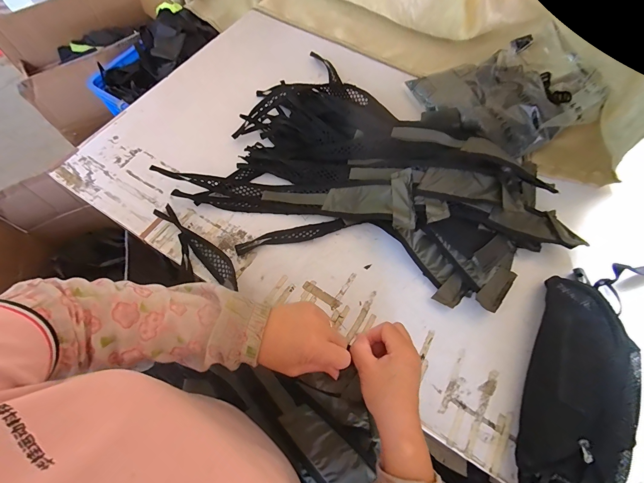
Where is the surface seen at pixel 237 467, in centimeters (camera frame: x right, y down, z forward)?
(-7.2, 19.1, 25.6)

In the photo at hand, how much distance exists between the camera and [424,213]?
1.606ft

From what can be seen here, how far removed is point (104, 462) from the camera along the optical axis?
19.7cm

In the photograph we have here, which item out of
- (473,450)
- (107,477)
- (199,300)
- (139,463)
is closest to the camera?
(107,477)

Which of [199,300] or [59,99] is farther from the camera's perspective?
[59,99]

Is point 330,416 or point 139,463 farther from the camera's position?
point 330,416

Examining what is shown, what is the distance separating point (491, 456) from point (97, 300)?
51.4cm

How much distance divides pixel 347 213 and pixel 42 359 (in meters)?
0.426

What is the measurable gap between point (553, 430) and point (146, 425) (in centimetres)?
45.3

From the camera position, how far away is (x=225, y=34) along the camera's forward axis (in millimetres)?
788

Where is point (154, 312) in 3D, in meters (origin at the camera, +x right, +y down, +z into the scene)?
(-0.174, 0.074, 0.315)

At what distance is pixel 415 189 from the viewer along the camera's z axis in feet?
1.601

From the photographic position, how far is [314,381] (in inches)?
14.25

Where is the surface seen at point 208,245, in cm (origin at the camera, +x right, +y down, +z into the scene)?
(-19.7, 0.8, 52.7)

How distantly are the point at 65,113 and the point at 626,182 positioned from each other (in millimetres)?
1581

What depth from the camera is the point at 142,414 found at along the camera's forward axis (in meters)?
0.242

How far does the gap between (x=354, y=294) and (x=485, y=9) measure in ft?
2.120

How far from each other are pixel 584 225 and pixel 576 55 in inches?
14.66

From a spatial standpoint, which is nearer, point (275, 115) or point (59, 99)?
point (275, 115)

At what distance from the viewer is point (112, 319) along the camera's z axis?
0.293m

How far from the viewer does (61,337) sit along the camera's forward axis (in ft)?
0.895

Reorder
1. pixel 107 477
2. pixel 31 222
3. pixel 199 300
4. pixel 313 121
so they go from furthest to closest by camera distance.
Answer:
1. pixel 31 222
2. pixel 313 121
3. pixel 199 300
4. pixel 107 477

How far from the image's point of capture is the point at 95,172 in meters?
0.598
